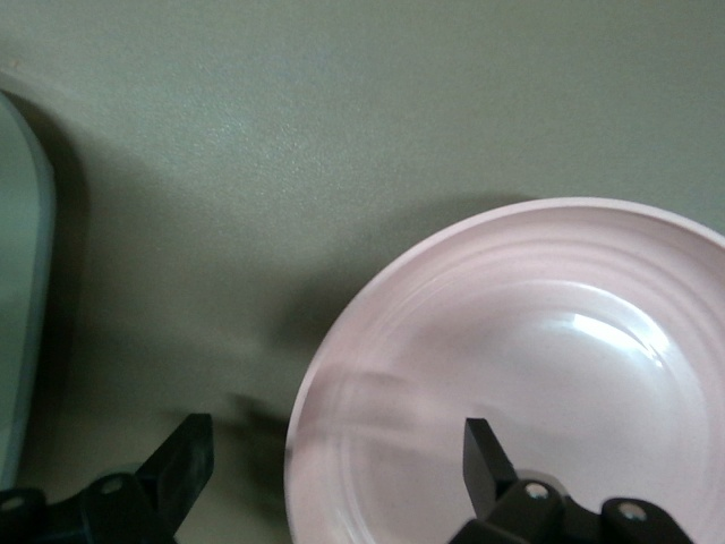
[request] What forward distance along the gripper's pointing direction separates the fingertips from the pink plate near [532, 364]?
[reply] 9 mm
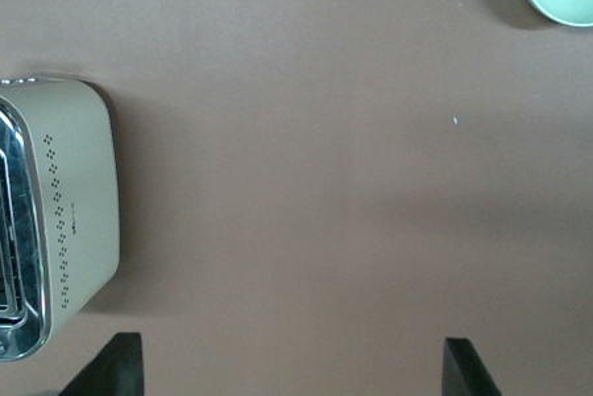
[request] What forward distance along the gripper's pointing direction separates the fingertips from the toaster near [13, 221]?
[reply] 269 mm
